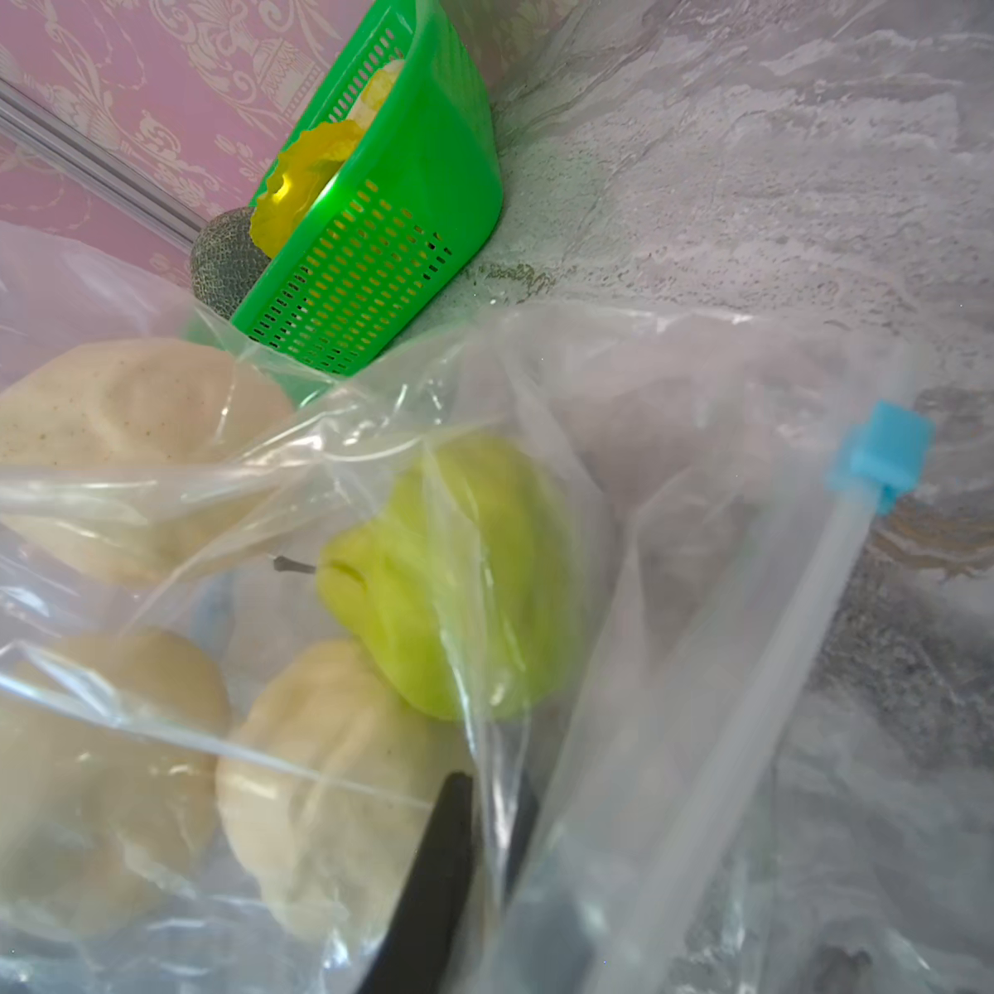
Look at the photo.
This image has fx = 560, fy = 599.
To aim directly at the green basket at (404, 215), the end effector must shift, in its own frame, up.
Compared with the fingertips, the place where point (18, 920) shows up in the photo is lower.
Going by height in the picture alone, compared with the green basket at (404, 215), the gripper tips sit lower.
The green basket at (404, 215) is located 30 centimetres from the end effector's fingertips.
